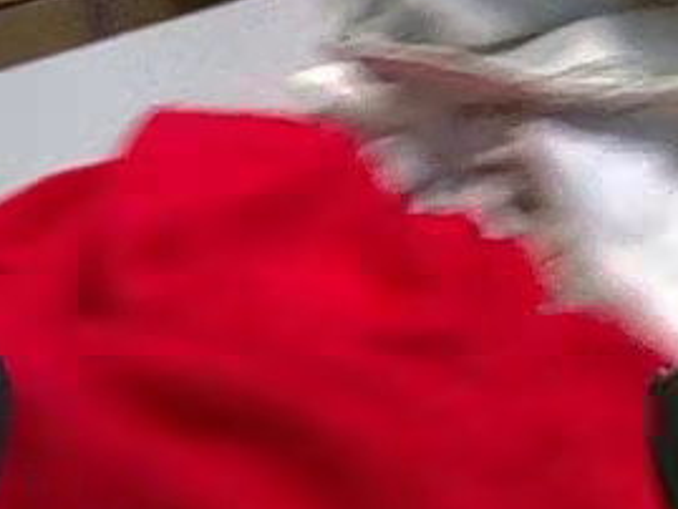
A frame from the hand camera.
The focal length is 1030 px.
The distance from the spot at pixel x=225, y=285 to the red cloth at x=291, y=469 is 0.075 m.
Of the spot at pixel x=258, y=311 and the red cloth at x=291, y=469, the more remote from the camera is the spot at pixel x=258, y=311.
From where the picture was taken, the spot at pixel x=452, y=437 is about 0.219 m away.
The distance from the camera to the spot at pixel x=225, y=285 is 0.273 m.
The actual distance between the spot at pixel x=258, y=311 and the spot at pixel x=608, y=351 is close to 0.087 m.
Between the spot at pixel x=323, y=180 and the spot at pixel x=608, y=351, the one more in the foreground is the spot at pixel x=608, y=351.
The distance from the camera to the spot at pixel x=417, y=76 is 0.361 m.
